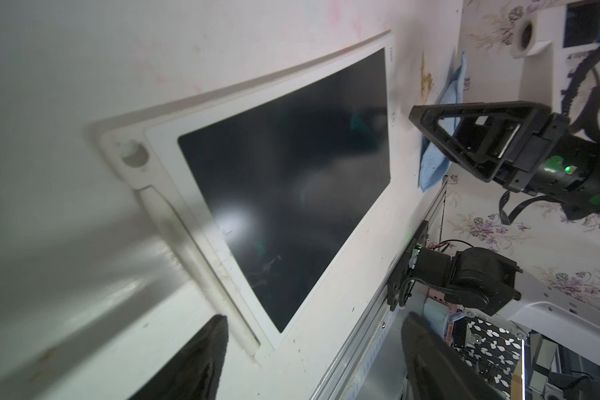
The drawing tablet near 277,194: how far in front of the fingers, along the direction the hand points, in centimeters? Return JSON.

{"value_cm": 6.6}

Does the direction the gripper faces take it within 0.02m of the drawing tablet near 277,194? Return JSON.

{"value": false}

